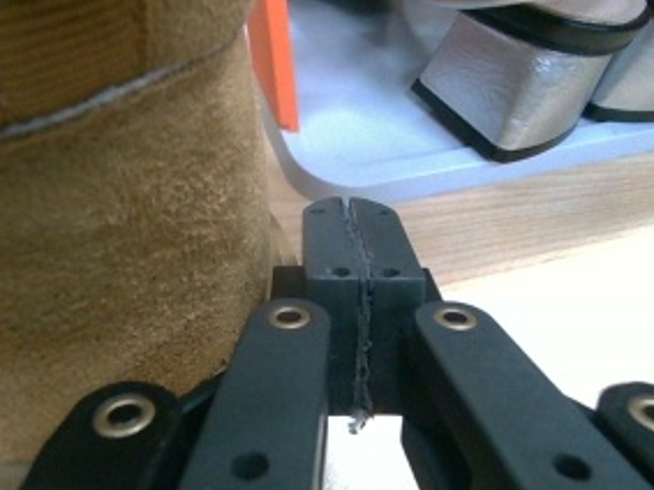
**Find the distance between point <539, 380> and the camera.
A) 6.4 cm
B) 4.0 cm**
A)

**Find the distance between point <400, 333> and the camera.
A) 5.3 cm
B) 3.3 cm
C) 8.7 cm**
C)

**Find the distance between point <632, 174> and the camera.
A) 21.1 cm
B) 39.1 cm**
A)

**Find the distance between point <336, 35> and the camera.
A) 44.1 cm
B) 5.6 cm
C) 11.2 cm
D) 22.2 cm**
D)

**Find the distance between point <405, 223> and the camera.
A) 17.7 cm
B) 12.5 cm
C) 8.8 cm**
A)

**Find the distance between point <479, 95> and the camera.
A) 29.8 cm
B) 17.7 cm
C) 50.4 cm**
B)

